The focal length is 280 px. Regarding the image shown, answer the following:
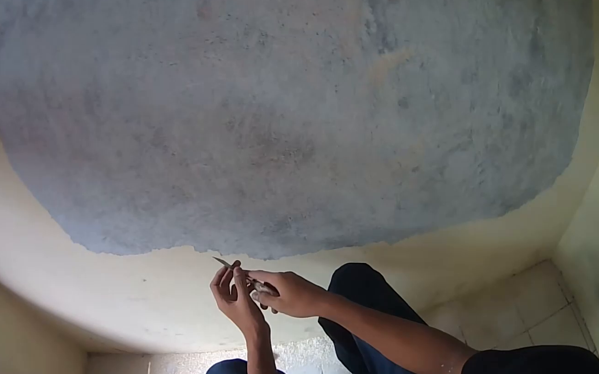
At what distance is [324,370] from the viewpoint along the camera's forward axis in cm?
95.9

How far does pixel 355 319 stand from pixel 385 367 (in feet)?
0.43

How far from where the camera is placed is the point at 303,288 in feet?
1.46

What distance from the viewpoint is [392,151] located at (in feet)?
1.69

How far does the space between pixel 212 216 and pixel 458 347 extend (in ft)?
1.72

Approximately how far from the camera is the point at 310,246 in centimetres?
66.7

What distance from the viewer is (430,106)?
0.46 metres

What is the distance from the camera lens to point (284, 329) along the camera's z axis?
105.9 cm

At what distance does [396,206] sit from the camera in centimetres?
61.3

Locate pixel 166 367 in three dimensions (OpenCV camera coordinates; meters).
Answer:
(-0.659, 0.872, 1.067)

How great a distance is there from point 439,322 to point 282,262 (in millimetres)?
789

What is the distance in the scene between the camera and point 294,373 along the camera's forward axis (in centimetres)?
98.8

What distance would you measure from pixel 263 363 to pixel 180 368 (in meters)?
0.98

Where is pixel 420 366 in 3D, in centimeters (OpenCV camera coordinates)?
(19.3, 28.3, 35.4)

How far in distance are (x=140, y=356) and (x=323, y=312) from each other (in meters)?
1.35

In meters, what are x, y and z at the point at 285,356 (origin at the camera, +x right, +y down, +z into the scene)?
(-0.059, 0.718, 1.047)

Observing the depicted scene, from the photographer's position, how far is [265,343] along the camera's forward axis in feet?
1.52

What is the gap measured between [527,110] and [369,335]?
0.58 metres
